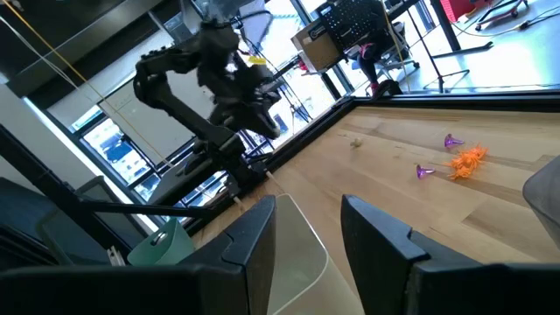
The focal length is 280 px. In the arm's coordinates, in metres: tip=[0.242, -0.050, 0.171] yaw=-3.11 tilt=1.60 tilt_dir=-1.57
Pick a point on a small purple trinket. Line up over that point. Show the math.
Small purple trinket: at (423, 171)
Where the gripper would land: below the image
Offset right in the image ≈ 0.098 m
Offset up in the image ≈ 0.266 m
Image right, in the arm's axes = (cos(yaw), sin(yaw)) = (cos(-3.11), sin(-3.11)) = (-1.000, -0.032)
Image up, in the arm's axes = (-sin(yaw), cos(yaw)) = (0.032, -1.000)
Move = offset right × image right + offset up × image up = 0.098 × (-1.000, -0.032) + 0.266 × (0.032, -1.000) = (-0.089, -0.269) m
Target = tip + move = (0.242, -0.050) + (-0.089, -0.269) = (0.153, -0.319) m
Distance to move = √((-0.089)² + (-0.269)²) = 0.283 m
Lined up already (within 0.02 m)? 0.283 ≥ 0.02, so no
